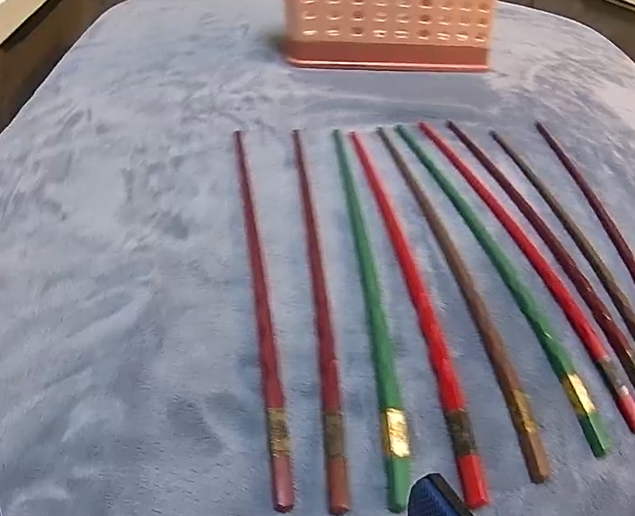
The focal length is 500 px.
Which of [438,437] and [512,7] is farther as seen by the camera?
[512,7]

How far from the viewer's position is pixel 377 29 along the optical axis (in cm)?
38.8

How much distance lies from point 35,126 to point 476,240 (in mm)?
326

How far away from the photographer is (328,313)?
0.23 metres

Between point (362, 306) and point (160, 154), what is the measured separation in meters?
0.17

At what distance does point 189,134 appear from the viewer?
0.33 metres

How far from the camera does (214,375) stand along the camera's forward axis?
20.2 centimetres

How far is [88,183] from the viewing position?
28.8 centimetres

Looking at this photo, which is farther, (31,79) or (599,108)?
(31,79)

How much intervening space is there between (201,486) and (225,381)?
0.152ft

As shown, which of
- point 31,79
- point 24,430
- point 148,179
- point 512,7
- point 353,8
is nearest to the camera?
point 24,430

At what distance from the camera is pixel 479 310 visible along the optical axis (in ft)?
0.75

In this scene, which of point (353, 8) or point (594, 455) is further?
point (353, 8)

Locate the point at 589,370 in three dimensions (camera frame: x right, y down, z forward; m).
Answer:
(0.136, 0.048, 0.216)

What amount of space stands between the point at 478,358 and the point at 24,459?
0.20 metres

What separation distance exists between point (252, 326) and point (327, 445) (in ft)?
0.21

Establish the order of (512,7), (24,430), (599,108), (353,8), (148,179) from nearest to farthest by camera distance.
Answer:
(24,430) → (148,179) → (353,8) → (599,108) → (512,7)

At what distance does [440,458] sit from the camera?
0.602ft

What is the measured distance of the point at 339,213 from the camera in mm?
275

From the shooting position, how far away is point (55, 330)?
0.21 m

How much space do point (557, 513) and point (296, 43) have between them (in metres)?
0.37

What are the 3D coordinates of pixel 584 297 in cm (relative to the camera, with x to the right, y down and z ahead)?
(14.7, 1.6, 24.6)

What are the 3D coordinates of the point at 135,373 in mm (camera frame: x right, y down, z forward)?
(-77, 49, 200)
